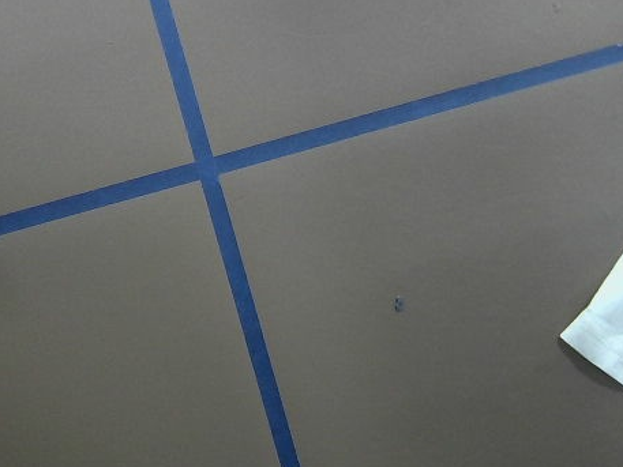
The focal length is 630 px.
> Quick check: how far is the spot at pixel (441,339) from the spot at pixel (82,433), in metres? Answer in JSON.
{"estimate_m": 0.199}
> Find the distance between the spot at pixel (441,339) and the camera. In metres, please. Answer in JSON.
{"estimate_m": 0.349}
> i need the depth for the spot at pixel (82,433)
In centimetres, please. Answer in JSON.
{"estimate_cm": 33.7}
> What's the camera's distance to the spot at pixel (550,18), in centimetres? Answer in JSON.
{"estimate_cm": 34.7}
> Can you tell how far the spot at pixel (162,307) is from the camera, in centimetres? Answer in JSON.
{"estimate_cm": 33.8}
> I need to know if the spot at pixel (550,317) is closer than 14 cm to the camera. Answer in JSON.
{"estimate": false}
